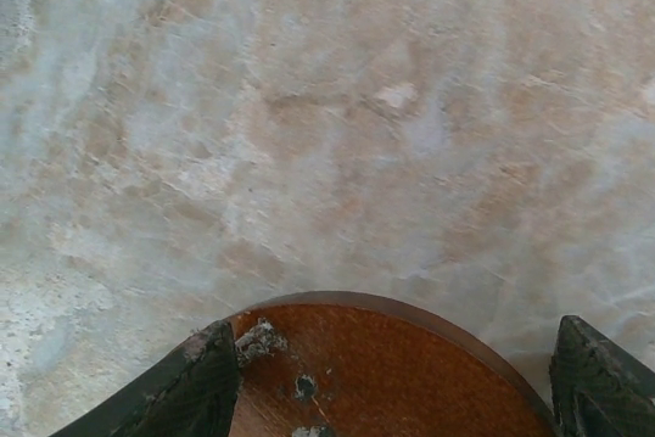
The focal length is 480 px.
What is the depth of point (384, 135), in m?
0.10
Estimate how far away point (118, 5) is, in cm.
11.8
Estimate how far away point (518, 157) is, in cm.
9.9
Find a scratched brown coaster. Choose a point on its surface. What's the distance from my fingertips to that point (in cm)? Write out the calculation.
Where the fingertips would meet: pixel (394, 345), depth ≈ 9.6 cm
Scratched brown coaster: pixel (360, 382), depth ≈ 9.2 cm
Ahead = object depth − fingertip depth = 9.2 − 9.6 = -0.4 cm
Right of the fingertips ≈ -0.7 cm
Down from the fingertips ≈ 0.6 cm
Straight-line distance = √(ahead² + right² + down²) = √((-0.4)² + (-0.7)² + 0.6²) = 1.0 cm
